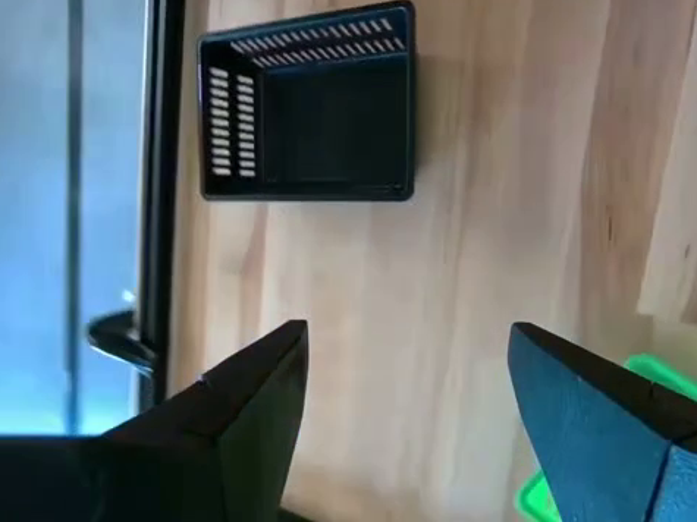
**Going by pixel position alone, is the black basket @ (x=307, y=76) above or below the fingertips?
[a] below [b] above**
[b]

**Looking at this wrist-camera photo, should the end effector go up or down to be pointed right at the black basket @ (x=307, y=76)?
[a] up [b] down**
[a]

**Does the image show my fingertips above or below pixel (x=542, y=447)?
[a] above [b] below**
[a]

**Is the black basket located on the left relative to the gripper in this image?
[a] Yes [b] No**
[a]

